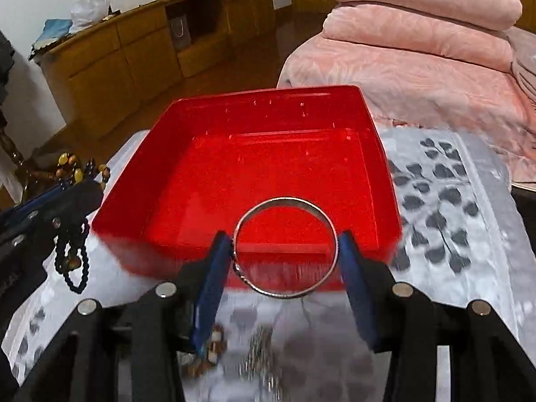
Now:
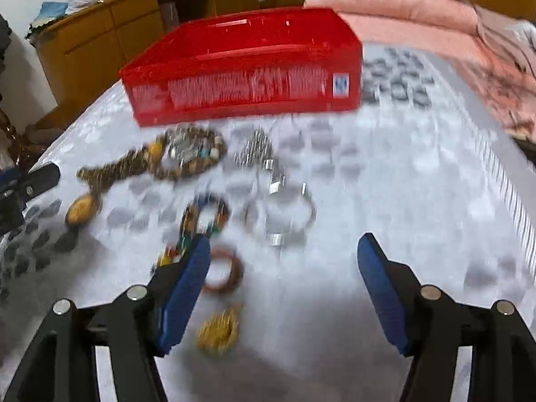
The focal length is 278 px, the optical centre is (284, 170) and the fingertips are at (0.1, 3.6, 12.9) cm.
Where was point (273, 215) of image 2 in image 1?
out of view
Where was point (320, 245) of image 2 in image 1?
out of view
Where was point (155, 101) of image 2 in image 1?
[142, 262]
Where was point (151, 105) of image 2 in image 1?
[137, 263]
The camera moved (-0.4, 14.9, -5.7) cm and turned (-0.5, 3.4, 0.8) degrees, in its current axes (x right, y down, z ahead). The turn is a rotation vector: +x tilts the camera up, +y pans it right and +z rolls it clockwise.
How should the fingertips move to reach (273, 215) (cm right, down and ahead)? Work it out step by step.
Match in image 1: out of view, so can't triangulate
Depth by eye ≈ 17.8 cm
Right of the camera = (x − centre x) × depth ÷ focal length = (273 − 284) × 17.8 ÷ 278 = -0.7 cm
Down from the camera = (y − centre y) × depth ÷ focal length = (215 − 170) × 17.8 ÷ 278 = 2.9 cm
From the fingertips = (right, down, depth) − fingertips = (-0.7, 2.9, 17.8) − (0.1, 3.6, 12.9) = (-0.8, -0.7, 4.9) cm
Between the fingers? no
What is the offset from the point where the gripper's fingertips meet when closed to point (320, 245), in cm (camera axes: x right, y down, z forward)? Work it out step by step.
Match in image 1: out of view, so can't triangulate
Depth by eye ≈ 15.8 cm
Right of the camera = (x − centre x) × depth ÷ focal length = (320 − 284) × 15.8 ÷ 278 = 2.0 cm
Down from the camera = (y − centre y) × depth ÷ focal length = (245 − 170) × 15.8 ÷ 278 = 4.3 cm
From the fingertips = (right, down, depth) − fingertips = (2.0, 4.3, 15.8) − (0.1, 3.6, 12.9) = (1.9, 0.7, 2.9) cm
Between the fingers? no
